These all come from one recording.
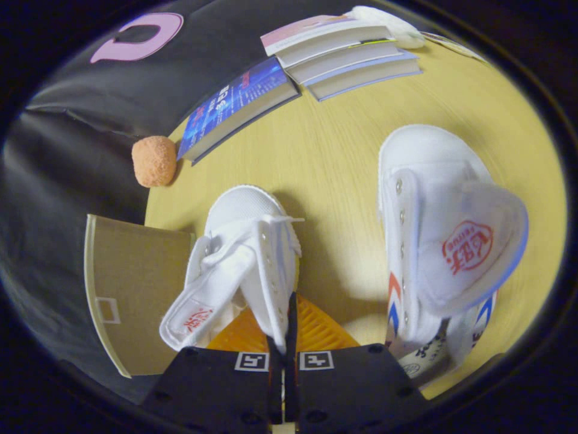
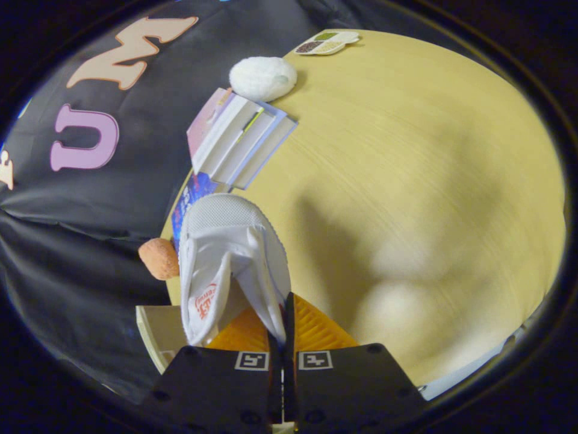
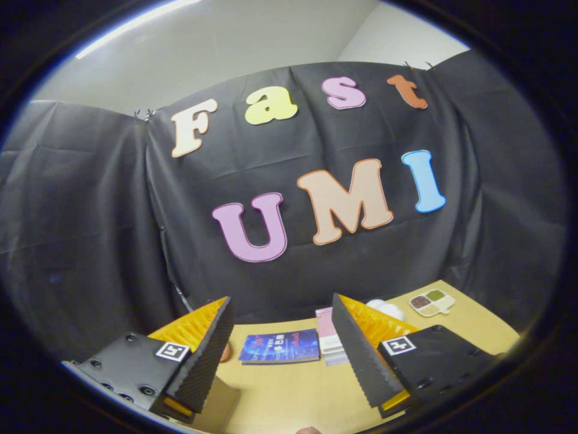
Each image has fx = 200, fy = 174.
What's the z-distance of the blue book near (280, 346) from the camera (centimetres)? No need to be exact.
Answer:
Looks like 50 cm.
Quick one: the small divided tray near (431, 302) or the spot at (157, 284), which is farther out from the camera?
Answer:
Farther: the spot at (157, 284)
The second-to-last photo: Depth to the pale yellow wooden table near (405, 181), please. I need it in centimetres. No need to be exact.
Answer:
18 cm, roughly.
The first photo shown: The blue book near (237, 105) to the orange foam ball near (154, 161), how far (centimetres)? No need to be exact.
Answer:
They're about 24 cm apart.
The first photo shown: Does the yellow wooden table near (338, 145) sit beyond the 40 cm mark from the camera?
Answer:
No
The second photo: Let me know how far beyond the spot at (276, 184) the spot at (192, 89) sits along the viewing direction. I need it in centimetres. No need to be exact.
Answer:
The spot at (192, 89) is 12 cm farther back.
